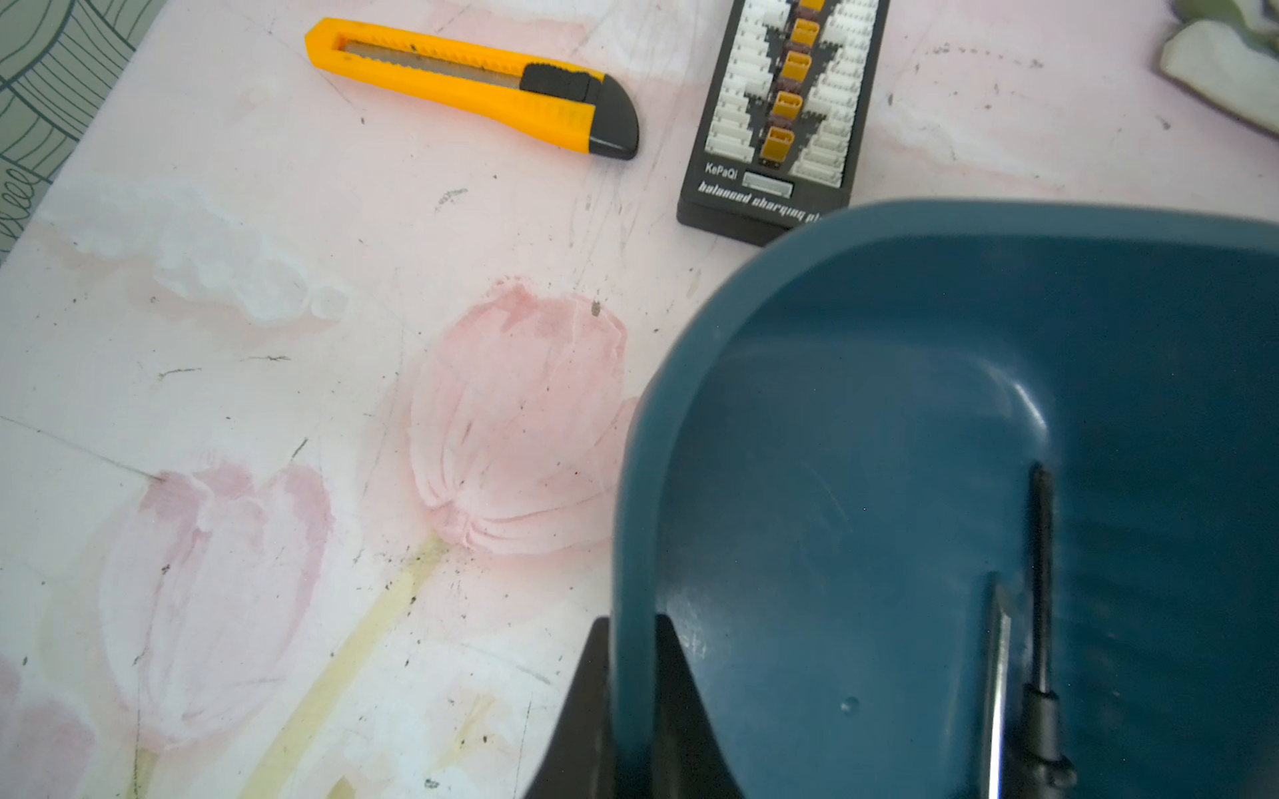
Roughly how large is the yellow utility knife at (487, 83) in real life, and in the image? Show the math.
Actual span ≈ 15.9 cm
Opposite edges: (307, 34), (638, 125)
Apparent span = sqrt((638 - 307)^2 + (125 - 34)^2) = 343 px
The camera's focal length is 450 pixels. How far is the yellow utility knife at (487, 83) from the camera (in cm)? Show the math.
Depth = focal length * actual span / apparent span = 450 * 15.9 / 343 = 20.9 cm
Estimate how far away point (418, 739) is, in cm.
16.4
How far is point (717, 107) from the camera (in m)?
0.191
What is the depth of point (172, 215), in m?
0.205
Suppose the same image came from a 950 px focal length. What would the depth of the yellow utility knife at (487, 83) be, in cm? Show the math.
Depth = focal length * actual span / apparent span = 950 * 15.9 / 343 = 44.0 cm
